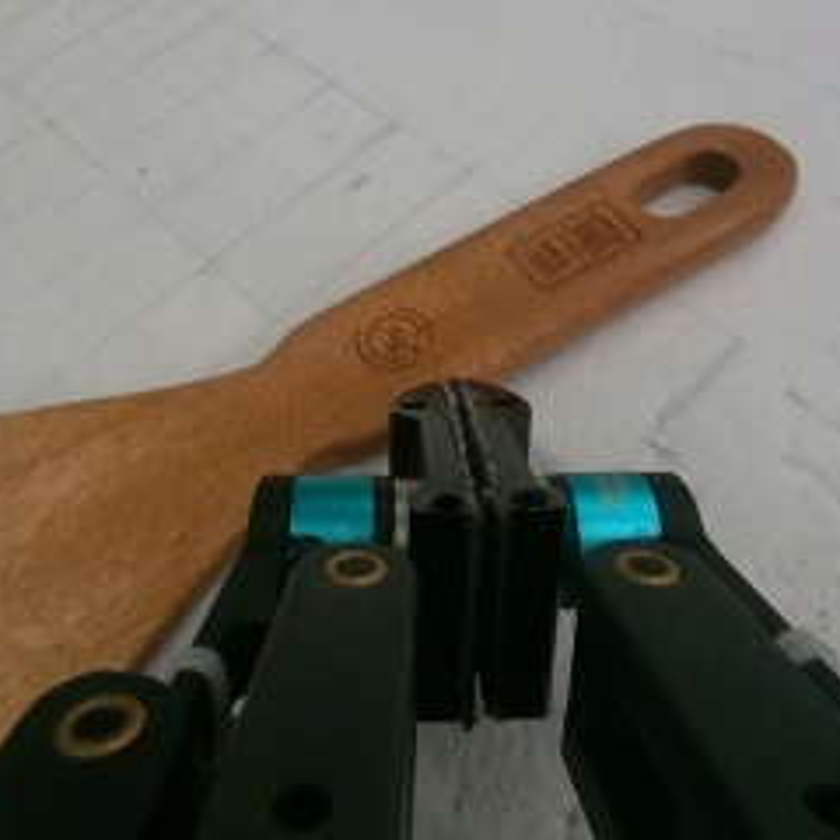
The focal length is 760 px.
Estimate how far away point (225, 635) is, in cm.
6.4
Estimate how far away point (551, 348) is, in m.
0.117
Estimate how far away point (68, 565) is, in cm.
9.6
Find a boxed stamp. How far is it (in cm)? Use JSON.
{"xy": [575, 239], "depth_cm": 11.6}
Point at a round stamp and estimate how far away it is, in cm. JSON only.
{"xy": [393, 334], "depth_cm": 10.6}
